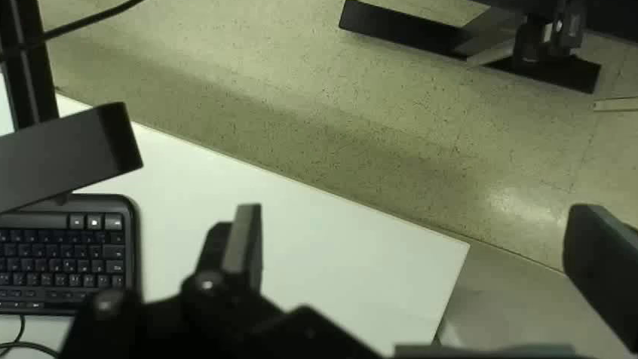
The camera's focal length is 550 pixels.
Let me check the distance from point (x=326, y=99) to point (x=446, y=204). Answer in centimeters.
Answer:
~43.2 cm
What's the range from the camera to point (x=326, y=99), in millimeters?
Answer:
~1502 mm
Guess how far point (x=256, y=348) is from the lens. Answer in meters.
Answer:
~0.094 m
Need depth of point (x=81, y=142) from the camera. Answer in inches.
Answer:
~9.5 in
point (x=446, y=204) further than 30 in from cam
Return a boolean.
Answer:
True
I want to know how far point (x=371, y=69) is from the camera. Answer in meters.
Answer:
~1.482 m
